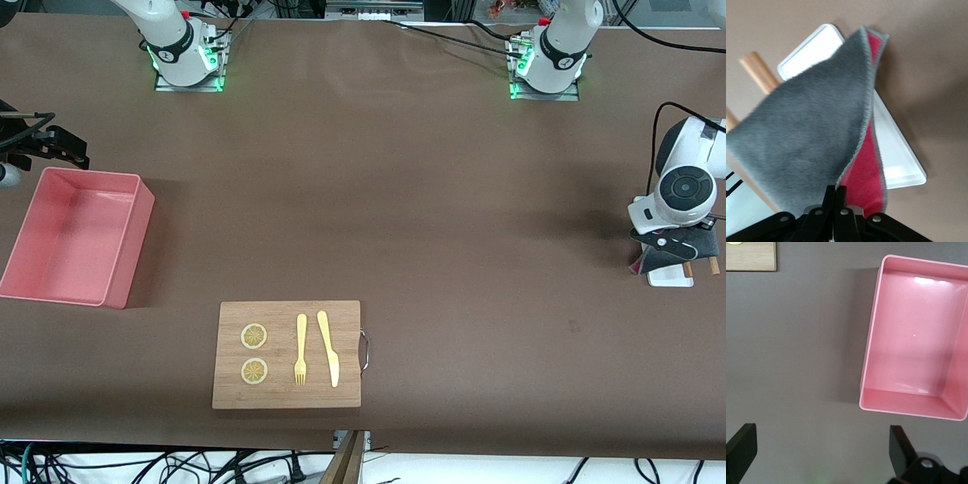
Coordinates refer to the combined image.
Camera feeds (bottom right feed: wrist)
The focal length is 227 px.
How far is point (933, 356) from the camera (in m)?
0.567
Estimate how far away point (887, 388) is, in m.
0.589
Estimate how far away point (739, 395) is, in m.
0.596
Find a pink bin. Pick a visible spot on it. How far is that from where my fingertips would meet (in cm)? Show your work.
Where the fingertips would meet: pixel (825, 429), depth ≈ 16.4 cm
Pink bin: pixel (926, 337), depth ≈ 55.7 cm
Ahead = object depth - fingertip depth = 55.7 - 16.4 = 39.3 cm
Right of the fingertips ≈ 22.6 cm
Down from the fingertips ≈ -8.3 cm
Straight-line distance = sqrt(ahead^2 + right^2 + down^2) = sqrt(39.3^2 + 22.6^2 + (-8.3)^2) = 46.1 cm
